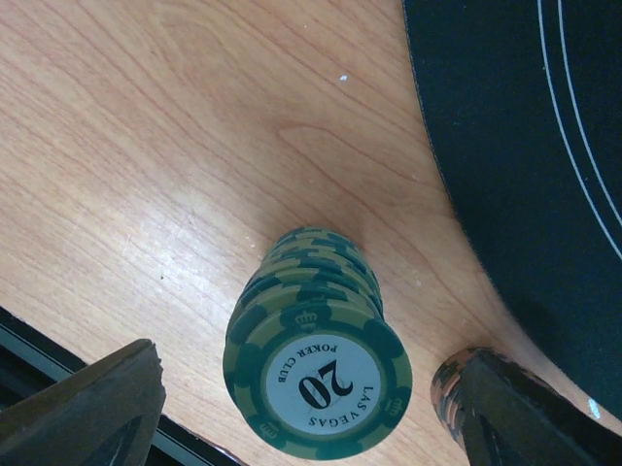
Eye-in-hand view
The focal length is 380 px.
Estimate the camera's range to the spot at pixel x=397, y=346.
About 8.3 cm from the camera.
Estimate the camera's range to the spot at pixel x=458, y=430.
About 13.5 cm from the camera.
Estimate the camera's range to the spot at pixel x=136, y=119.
About 14.0 cm from the camera.
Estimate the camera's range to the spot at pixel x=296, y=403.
About 8.5 cm from the camera.
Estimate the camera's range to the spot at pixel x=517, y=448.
About 6.8 cm from the camera.
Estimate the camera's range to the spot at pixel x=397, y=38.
About 13.4 cm from the camera.
